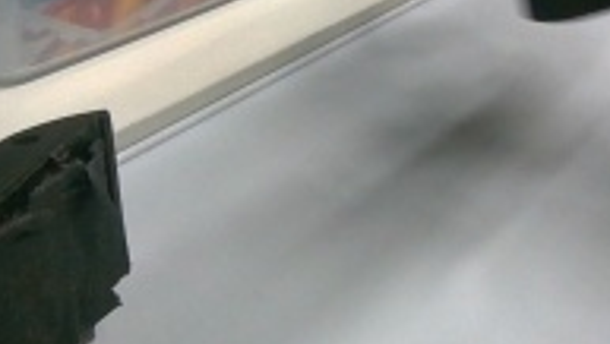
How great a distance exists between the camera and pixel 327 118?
26.4cm

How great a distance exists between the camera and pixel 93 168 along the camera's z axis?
8.1 cm

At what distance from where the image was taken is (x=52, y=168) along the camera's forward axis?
0.07 meters

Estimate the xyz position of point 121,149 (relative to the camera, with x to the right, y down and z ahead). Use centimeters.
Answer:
(-5.7, -0.8, 22.5)

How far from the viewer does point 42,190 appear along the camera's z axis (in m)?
0.07

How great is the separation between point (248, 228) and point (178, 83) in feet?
0.19

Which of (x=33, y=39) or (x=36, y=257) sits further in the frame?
(x=33, y=39)

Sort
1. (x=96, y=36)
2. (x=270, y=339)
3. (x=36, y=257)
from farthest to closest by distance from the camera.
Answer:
(x=96, y=36), (x=270, y=339), (x=36, y=257)

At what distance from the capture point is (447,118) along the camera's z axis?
28.0cm

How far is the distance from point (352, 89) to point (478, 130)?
0.06 metres

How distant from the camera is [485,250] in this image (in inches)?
9.16

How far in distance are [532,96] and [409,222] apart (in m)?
0.11

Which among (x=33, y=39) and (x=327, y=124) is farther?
(x=327, y=124)

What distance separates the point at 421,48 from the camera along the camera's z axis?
0.31 meters

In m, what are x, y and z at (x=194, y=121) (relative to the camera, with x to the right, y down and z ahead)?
(-0.037, -0.018, 0.244)

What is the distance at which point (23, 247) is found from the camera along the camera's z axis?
7.0cm

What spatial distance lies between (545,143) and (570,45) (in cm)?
9.4

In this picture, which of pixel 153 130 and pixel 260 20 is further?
pixel 260 20

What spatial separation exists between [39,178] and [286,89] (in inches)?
7.93

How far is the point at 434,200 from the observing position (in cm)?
24.5

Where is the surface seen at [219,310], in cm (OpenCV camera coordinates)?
(-2.3, 3.8, 19.7)

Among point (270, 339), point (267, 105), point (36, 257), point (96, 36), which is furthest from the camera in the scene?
point (267, 105)

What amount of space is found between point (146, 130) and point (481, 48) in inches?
6.85
